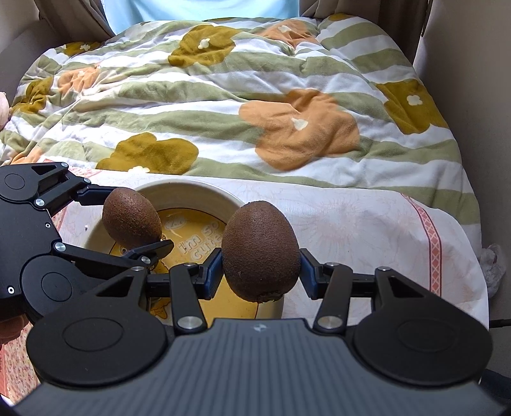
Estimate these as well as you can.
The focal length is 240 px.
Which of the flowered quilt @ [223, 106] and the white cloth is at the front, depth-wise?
white cloth
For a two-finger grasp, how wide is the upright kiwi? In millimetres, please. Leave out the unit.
42
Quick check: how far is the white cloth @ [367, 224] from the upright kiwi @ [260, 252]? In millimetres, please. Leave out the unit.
157
